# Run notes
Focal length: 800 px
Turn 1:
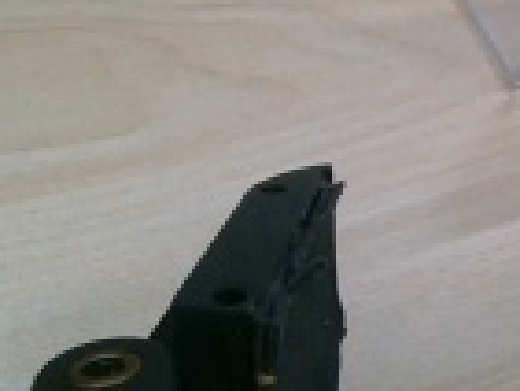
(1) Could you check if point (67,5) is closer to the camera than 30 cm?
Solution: yes
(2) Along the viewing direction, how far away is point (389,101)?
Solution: approx. 18.2 cm
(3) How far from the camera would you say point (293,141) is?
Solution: approx. 17.4 cm
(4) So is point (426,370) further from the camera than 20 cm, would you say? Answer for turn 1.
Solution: no
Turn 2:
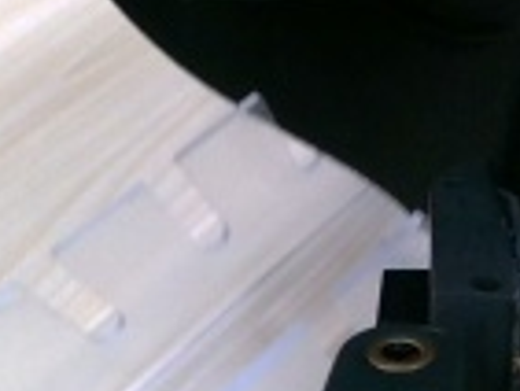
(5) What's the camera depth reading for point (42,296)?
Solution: approx. 22.0 cm
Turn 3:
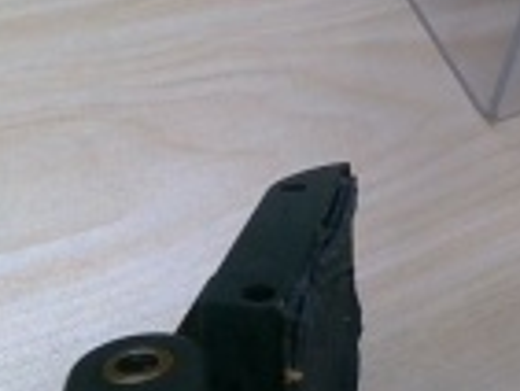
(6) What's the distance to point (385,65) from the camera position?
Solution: approx. 20.2 cm
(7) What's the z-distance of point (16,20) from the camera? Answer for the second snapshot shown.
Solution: approx. 40.0 cm
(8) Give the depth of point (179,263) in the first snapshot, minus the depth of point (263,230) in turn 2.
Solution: -10.4 cm
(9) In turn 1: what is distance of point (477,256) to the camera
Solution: approx. 16.1 cm
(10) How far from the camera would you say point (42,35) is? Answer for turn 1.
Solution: approx. 18.5 cm
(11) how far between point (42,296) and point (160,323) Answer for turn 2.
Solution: approx. 4.4 cm
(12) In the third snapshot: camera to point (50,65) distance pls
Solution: approx. 20.1 cm
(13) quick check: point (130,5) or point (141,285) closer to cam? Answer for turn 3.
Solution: point (141,285)
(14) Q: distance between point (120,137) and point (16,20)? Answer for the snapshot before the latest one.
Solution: approx. 10.2 cm
